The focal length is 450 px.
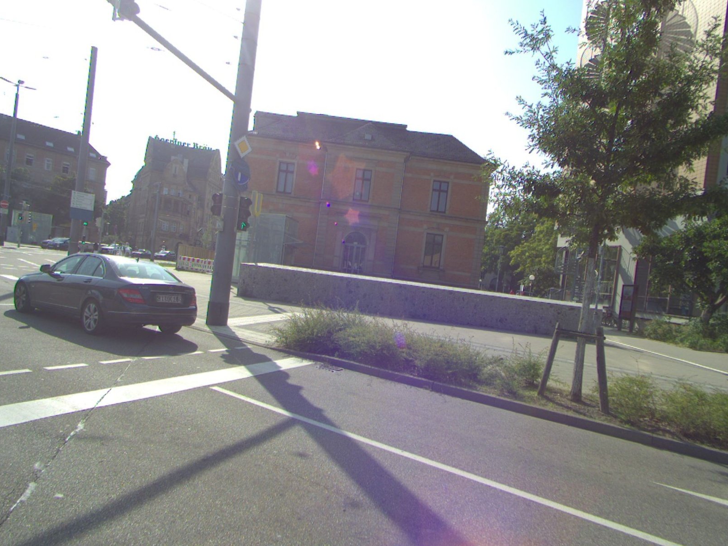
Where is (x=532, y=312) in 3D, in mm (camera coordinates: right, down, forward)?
(6374, 1453, 17108)

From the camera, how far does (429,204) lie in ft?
117

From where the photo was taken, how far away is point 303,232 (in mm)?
35606

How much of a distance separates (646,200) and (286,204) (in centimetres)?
3153

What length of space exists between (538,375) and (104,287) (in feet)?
25.4

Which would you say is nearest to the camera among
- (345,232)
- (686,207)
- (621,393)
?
(686,207)

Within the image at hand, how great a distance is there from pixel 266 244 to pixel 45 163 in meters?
71.8

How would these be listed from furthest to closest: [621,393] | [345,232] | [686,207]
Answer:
[345,232] → [621,393] → [686,207]

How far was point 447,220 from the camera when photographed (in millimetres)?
35578

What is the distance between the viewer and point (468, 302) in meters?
17.4

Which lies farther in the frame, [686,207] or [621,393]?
[621,393]

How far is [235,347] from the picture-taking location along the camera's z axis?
340 inches

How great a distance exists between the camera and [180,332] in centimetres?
894

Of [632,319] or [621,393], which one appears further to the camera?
[632,319]

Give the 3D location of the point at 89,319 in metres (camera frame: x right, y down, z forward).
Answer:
(-4.86, 0.79, 7.87)

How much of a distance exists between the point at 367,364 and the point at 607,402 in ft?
12.8

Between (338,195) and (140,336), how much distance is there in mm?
27451

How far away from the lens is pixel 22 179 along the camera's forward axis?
67538 millimetres

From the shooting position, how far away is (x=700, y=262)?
2189cm

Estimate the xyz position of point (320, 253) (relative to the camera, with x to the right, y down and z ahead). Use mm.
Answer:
(-3409, -1461, 34801)

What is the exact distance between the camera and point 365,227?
34797mm

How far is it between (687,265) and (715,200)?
1959cm
